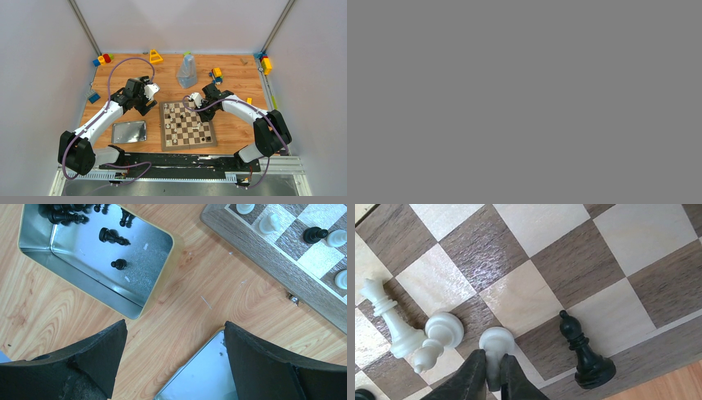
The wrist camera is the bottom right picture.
What's the range from the camera to the spot at pixel x=681, y=375?
Answer:
approx. 0.182 m
Report the depth value at the white pawn at x=497, y=340.
Answer:
approx. 0.154 m
Using depth, how far is the white pawn at x=497, y=340 from the spot at pixel x=402, y=392?
Answer:
approx. 0.075 m
